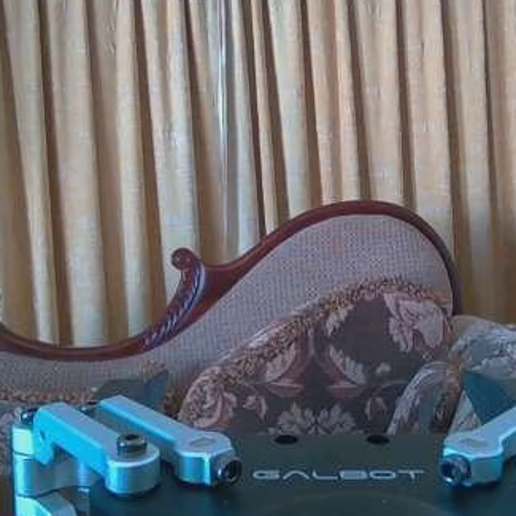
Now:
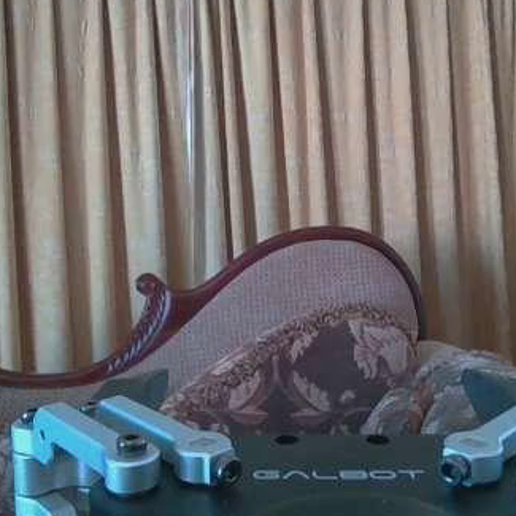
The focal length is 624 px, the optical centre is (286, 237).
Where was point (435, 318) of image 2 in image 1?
[470, 292]
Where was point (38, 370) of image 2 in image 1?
[76, 344]
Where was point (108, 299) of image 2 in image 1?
[143, 274]
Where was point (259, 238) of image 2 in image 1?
[291, 213]
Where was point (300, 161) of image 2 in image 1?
[332, 136]
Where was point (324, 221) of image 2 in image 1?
[357, 196]
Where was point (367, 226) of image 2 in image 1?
[400, 200]
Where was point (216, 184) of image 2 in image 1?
[248, 160]
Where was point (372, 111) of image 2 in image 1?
[404, 85]
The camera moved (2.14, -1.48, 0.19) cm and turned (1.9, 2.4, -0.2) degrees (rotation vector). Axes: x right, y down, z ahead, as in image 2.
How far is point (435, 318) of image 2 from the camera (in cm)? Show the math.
In image 1: (470, 292)
Lens distortion: small
Without the rotation = (470, 292) rotated by (-1.9, -2.4, 0.2) degrees = (442, 313)
Disparity in x = 442 - 435 = 7 px, too small to triangulate
Depth ≈ 246.9 cm
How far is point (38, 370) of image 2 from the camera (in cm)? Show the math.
In image 1: (76, 344)
Lens distortion: small
Without the rotation = (76, 344) rotated by (-1.9, -2.4, 0.2) degrees = (45, 366)
Disparity in x = 45 - 38 = 7 px, too small to triangulate
Depth ≈ 224.1 cm
